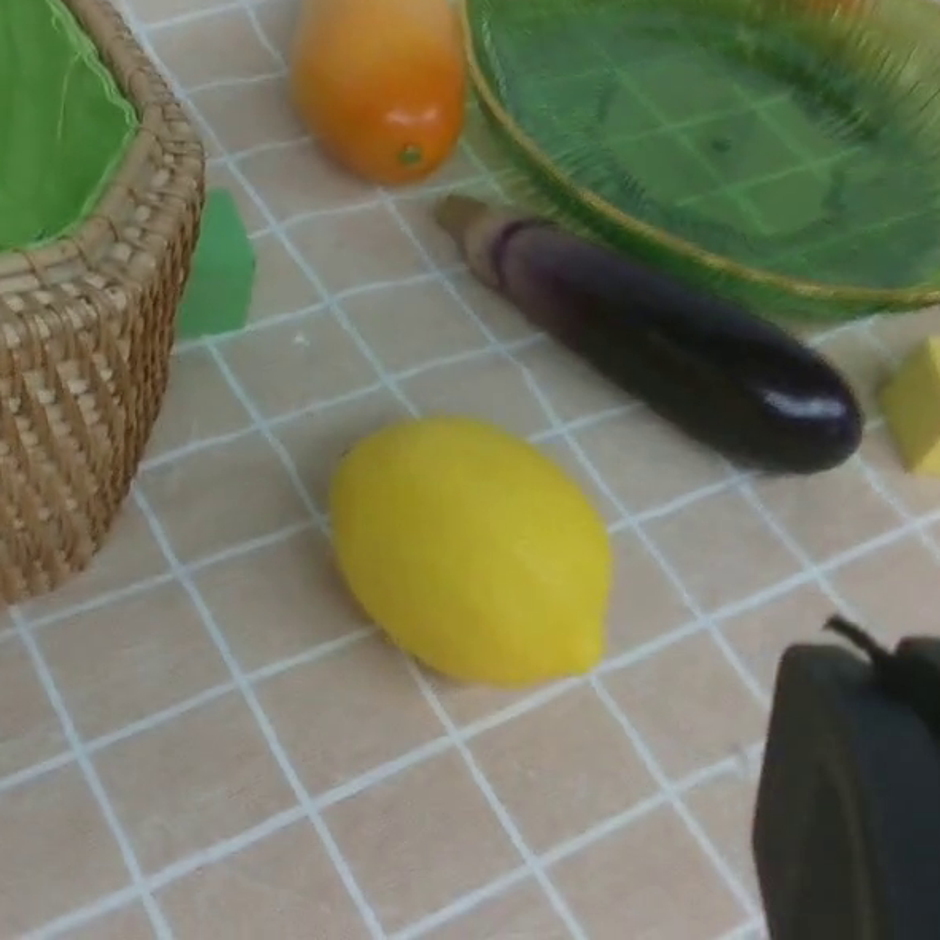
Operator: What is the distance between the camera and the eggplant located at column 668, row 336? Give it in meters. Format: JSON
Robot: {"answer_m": 0.465}
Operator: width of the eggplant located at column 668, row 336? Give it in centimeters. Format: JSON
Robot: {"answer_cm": 4.0}
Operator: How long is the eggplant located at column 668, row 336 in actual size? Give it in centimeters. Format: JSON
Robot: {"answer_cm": 17.2}
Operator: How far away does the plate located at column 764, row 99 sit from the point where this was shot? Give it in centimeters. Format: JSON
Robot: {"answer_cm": 65.4}
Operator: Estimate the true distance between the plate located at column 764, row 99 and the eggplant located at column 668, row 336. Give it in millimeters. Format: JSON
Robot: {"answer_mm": 239}
